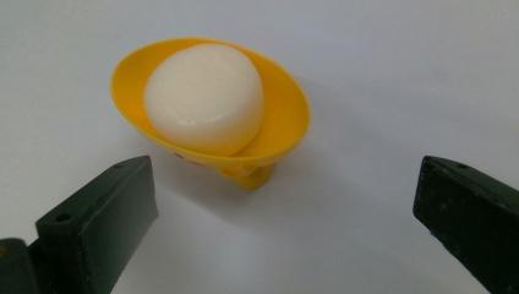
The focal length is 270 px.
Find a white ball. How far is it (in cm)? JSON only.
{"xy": [205, 88], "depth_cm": 13.8}
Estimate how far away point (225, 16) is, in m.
0.266
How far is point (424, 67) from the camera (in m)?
0.206
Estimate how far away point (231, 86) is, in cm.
13.9
